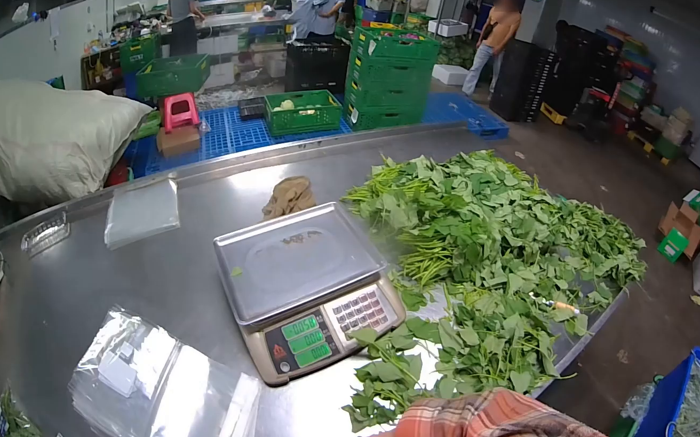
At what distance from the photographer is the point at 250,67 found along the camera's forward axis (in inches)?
150.33

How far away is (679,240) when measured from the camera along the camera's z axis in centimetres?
169.2

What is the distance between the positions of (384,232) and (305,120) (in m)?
1.788

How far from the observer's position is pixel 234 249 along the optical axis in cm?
69.6

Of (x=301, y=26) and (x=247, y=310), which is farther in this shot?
(x=301, y=26)

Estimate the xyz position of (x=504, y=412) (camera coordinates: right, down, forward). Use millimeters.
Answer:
(142, 197, 259)

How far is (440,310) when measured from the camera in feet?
2.445

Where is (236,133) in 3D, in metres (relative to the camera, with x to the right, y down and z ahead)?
(-0.934, -0.658, 2.466)

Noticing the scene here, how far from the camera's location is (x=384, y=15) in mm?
5316

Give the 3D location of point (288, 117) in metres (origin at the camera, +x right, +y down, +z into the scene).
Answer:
(-0.482, -0.743, 2.364)

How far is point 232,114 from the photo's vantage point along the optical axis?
2.710m

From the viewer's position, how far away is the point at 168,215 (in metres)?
0.855

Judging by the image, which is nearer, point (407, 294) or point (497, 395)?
point (497, 395)

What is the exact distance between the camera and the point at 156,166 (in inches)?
79.80

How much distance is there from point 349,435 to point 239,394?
0.220 meters

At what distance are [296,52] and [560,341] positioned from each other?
3153 mm

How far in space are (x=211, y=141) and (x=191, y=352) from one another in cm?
211.2

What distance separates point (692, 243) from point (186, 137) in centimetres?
428.2

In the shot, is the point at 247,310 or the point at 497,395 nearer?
the point at 497,395

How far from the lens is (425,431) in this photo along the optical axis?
316 millimetres

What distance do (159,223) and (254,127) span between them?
1.930m

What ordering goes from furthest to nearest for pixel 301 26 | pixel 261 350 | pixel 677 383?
pixel 301 26 → pixel 677 383 → pixel 261 350

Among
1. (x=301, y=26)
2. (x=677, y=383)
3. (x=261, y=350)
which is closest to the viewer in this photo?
(x=261, y=350)
